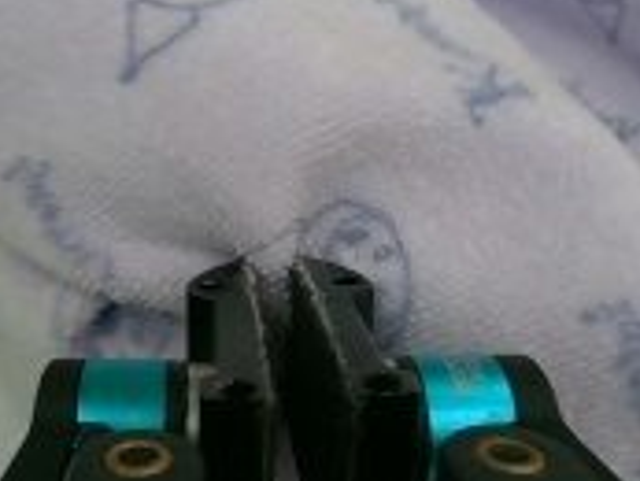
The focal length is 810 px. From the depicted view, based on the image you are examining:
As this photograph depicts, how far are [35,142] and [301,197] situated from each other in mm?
42

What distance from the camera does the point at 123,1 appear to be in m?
0.113

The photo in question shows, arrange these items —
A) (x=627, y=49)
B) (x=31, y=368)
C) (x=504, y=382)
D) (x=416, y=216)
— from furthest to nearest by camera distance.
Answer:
(x=627, y=49) > (x=31, y=368) > (x=416, y=216) > (x=504, y=382)

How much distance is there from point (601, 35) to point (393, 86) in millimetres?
93

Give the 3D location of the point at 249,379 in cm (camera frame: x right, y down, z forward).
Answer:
(-0.7, 1.4, 8.1)

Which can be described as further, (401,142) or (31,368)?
(31,368)

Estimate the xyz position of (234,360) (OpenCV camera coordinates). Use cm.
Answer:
(-0.9, 1.3, 8.4)

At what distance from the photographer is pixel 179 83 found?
10.8 cm

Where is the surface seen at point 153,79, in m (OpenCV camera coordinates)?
(-0.023, -0.022, 0.109)

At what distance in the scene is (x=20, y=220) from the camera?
0.121m

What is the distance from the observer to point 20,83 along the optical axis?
0.119 meters

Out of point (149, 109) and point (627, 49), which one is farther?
point (627, 49)

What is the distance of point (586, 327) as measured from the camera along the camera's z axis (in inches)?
3.90

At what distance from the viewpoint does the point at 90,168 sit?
0.371 ft

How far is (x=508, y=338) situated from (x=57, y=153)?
6.8 cm

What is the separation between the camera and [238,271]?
0.354 feet

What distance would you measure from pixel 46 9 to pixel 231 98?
0.035m

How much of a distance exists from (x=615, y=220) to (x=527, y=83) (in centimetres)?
2.1

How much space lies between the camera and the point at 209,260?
11.7 cm

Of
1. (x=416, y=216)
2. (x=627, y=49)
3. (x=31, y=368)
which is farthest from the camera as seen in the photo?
(x=627, y=49)

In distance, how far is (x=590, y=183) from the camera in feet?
0.335

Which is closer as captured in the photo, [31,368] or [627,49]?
[31,368]
